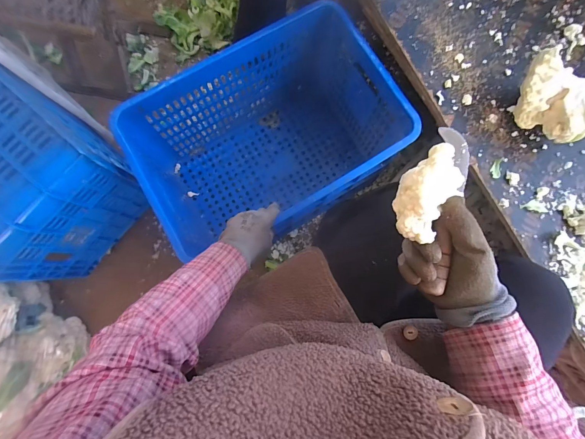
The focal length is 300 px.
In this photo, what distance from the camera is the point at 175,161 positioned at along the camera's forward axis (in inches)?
33.24

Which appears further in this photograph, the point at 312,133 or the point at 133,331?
the point at 312,133

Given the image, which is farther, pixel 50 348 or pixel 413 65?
pixel 50 348

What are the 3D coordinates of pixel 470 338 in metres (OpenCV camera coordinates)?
(0.186, 0.124, 0.320)

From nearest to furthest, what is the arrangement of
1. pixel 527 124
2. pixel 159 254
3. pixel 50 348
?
pixel 527 124
pixel 50 348
pixel 159 254

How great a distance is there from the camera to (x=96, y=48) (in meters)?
0.92

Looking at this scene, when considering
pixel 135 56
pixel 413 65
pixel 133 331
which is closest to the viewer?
pixel 133 331

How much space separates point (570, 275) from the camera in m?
0.53

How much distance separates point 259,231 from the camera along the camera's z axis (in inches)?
19.65

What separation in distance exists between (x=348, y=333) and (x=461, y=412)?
7.24 inches

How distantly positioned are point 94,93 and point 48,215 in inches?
22.47

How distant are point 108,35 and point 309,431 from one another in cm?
100.8

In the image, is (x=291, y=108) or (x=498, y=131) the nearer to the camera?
(x=498, y=131)

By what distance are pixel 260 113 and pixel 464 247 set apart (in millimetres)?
698

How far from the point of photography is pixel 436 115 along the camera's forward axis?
57.3 centimetres

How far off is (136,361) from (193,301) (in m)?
0.11

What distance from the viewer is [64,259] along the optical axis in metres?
0.66

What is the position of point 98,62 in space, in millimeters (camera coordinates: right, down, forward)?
(-590, -477, 925)

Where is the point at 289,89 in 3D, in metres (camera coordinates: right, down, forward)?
(-0.010, -0.376, 0.884)

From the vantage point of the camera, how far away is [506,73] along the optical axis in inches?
22.48

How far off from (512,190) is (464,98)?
18.7 cm

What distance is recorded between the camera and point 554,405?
0.29m

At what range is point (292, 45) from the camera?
686mm
